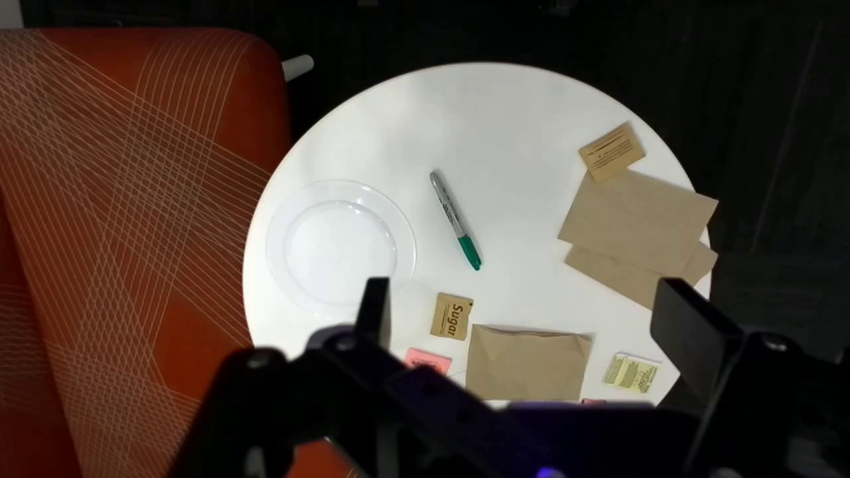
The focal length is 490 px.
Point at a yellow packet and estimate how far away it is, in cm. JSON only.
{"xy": [632, 374], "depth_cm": 66.8}
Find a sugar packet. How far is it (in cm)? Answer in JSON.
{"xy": [452, 317], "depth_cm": 64.2}
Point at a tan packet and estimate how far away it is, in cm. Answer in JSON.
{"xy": [612, 152], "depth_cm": 56.3}
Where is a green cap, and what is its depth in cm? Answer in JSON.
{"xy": [469, 252], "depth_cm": 59.9}
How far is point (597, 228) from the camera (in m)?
0.598
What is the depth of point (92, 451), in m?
1.065
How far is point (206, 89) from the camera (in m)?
0.810
